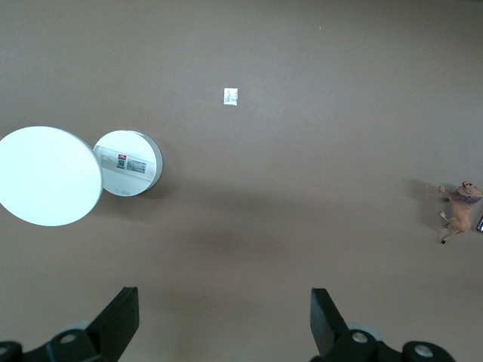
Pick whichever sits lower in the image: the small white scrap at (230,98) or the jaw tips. The jaw tips.
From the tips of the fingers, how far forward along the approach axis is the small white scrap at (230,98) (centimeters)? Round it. About 38 cm.
